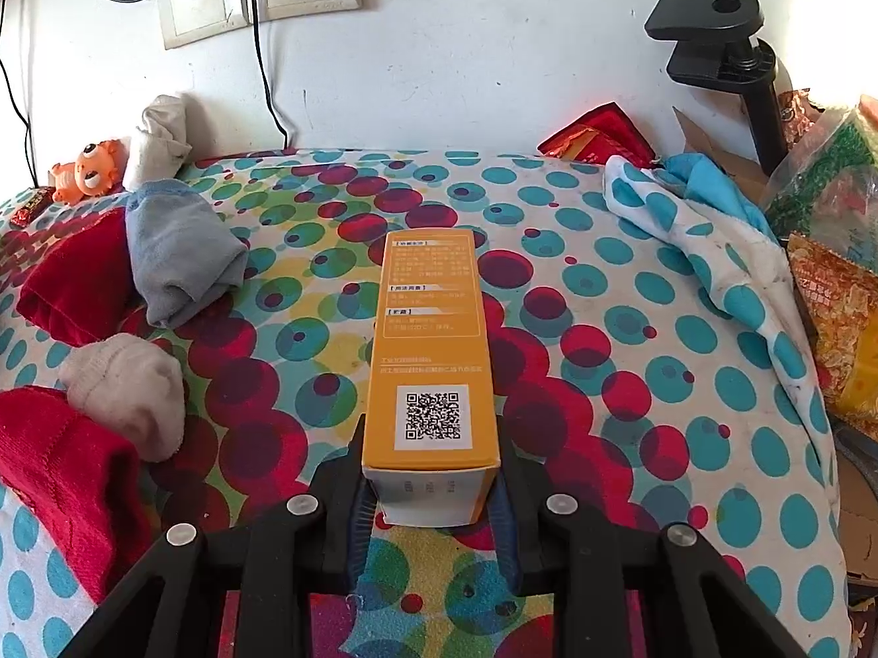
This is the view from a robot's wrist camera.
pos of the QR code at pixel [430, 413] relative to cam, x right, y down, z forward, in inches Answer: (0.0, 0.8, 3.6)
